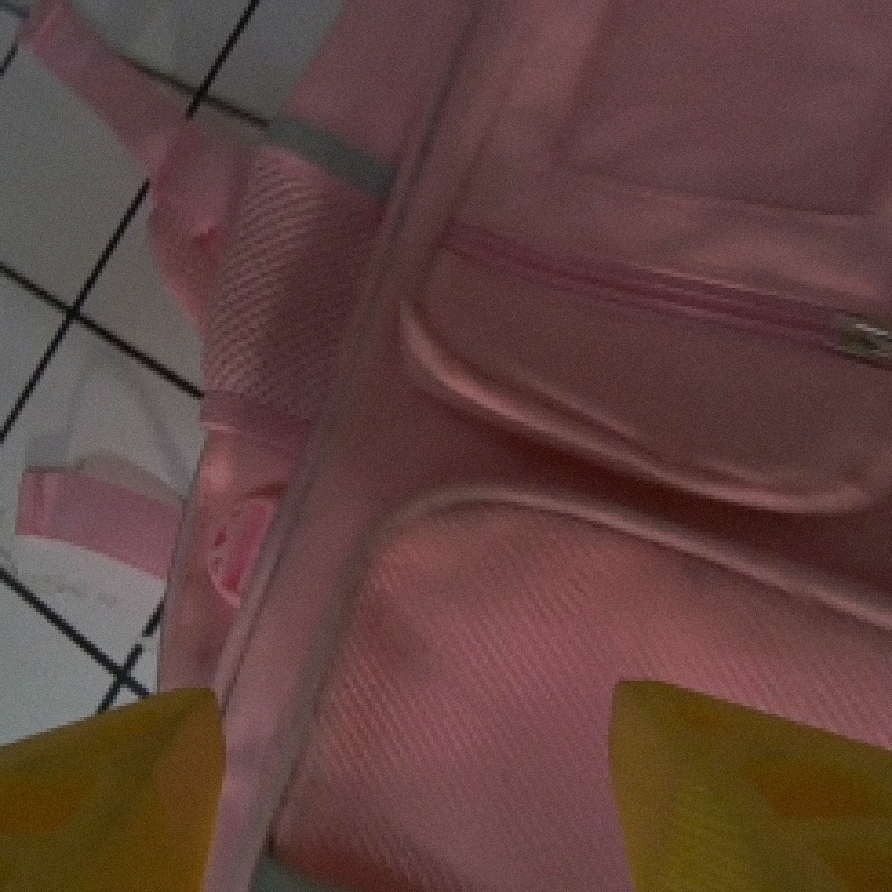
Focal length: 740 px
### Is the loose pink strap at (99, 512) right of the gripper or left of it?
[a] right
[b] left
[b] left

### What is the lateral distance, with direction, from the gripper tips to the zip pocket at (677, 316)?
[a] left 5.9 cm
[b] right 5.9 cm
[b] right 5.9 cm

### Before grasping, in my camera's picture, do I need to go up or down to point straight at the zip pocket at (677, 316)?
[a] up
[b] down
[a] up

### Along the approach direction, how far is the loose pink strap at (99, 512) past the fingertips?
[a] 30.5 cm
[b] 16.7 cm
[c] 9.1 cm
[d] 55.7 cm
[b] 16.7 cm

